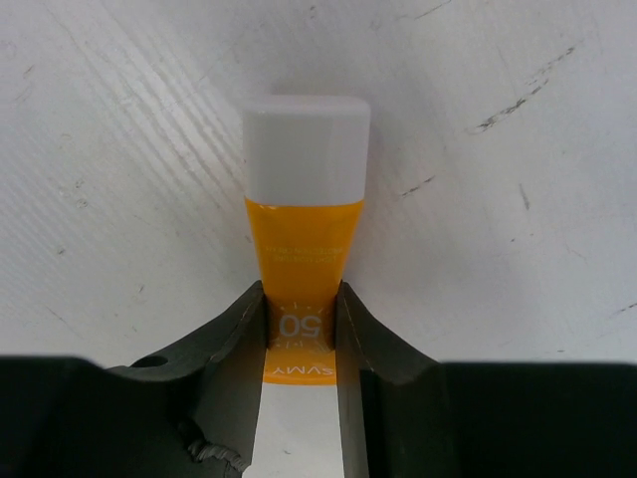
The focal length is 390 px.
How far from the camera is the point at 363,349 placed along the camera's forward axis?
8.2cm

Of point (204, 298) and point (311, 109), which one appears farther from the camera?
point (204, 298)

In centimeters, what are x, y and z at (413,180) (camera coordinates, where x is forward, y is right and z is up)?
(12.9, 3.1, 2.1)

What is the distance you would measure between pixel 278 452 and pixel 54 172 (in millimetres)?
163

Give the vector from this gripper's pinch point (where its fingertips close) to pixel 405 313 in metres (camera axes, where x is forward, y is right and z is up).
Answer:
(0.007, 0.041, -0.011)

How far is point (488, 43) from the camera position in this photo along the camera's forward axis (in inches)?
4.32

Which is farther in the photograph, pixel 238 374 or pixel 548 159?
pixel 548 159

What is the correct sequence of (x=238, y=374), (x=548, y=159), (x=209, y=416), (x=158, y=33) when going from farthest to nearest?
1. (x=548, y=159)
2. (x=158, y=33)
3. (x=238, y=374)
4. (x=209, y=416)

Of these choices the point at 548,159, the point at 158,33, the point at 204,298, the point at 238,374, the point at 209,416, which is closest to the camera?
the point at 209,416

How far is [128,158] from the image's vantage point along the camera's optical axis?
123 mm

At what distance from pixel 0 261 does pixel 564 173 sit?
0.659ft

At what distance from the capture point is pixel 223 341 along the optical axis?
86 mm

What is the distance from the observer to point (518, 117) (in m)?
0.12

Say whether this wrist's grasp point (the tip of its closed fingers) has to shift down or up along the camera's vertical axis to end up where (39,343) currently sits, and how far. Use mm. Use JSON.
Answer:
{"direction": "down", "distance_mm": 24}

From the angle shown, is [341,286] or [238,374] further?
[341,286]

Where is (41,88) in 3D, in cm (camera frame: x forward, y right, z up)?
(11.2, -8.1, 4.6)

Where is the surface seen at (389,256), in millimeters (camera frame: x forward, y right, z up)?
(143, 26, -4)

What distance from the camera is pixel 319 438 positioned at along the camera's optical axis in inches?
7.66

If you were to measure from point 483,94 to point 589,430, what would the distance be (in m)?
0.11

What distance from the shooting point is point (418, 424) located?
3.7 centimetres

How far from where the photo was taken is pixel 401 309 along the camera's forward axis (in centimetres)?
15.6

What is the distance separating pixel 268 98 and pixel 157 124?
0.04 meters

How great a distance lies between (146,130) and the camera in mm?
119

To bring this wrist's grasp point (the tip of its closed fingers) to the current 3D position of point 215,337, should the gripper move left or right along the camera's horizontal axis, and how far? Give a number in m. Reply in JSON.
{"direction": "left", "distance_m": 0.017}

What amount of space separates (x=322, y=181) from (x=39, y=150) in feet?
0.30

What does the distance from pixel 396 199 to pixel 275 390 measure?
10.3 cm

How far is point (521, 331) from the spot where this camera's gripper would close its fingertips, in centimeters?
9.5
